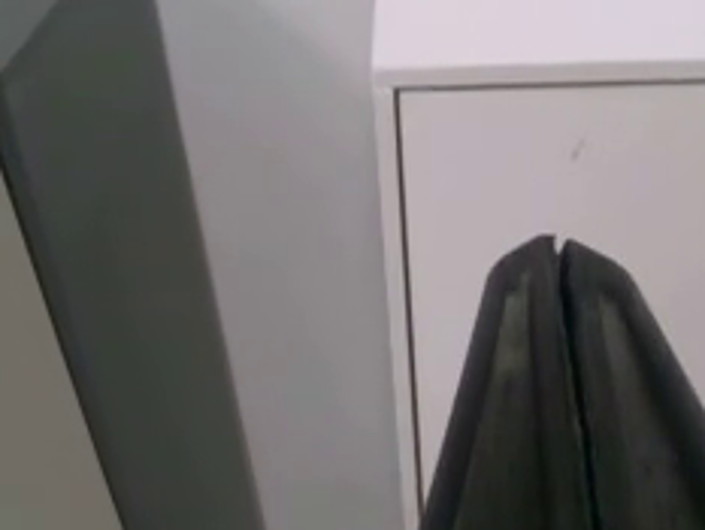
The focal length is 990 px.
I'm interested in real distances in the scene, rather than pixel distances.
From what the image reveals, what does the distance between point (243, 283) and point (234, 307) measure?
2.9cm

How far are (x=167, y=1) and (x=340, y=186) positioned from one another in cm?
19.1

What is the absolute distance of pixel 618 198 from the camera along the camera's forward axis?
488 mm

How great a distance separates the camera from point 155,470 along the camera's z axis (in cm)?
69.2

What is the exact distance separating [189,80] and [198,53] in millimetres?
24

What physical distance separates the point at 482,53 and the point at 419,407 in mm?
214

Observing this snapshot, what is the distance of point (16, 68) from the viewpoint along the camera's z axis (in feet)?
1.634

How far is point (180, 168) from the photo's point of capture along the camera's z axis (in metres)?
0.784

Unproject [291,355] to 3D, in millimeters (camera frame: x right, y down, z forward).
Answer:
(-53, 85, 916)

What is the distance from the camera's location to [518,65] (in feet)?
1.491

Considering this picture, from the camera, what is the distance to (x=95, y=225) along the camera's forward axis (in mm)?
598

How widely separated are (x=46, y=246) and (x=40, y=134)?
0.186ft

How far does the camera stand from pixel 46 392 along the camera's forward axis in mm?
583

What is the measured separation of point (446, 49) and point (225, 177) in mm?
378

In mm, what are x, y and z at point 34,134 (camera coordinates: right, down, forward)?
(-155, -64, 515)

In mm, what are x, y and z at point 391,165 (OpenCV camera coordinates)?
(20, -48, 483)

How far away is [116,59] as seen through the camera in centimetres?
64.8

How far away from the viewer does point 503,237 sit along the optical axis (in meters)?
0.505
